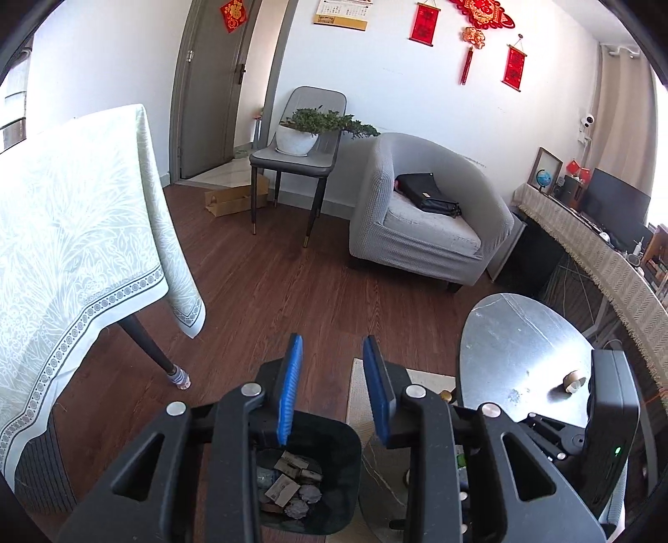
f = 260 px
In terms of distance to the camera, which is greater: the round tabletop seen at [522, 347] or the floor seen at [292, 288]? Answer in a sentence. Of the round tabletop seen at [522, 347] and the floor seen at [292, 288], the one with the larger depth is the floor.
Tell me how far into the scene the spot at pixel [345, 178] sits, measured from the camera. Report lengths in millimetres. Answer in a sentence. The distance between the lens and the spot at pixel [345, 178] is 1541 millimeters.
How far from the camera would you say the spot at pixel [206, 163] is (millimetres)? Answer in a sentence. The photo places the spot at pixel [206, 163] at a depth of 2040 millimeters.
whats closer to the camera the spot at pixel [181, 359] or the bin seen at [309, 472]
Answer in a sentence. From the camera's viewpoint, the closer of the spot at pixel [181, 359] and the bin seen at [309, 472] is the bin seen at [309, 472].
In this image, which is closer: the spot at pixel [436, 348] or the spot at pixel [290, 442]? Answer in a sentence. Comparing the spot at pixel [436, 348] and the spot at pixel [290, 442], the smaller distance from the camera belongs to the spot at pixel [290, 442].
Check whether the distance from the camera to the spot at pixel [546, 277] is below 900 millimeters. Yes or no? No.
How far is it from the round tabletop seen at [522, 347] over to the bin seen at [309, 472] (millimetres)? Answer in a sentence. From the round tabletop seen at [522, 347] to the bin seen at [309, 472] it is 515 millimeters.
What's the z-distance of the spot at pixel [265, 452] from the camera (millimetres)? Answer in a sentence. The estimated depth of the spot at pixel [265, 452] from the camera is 539 millimeters.
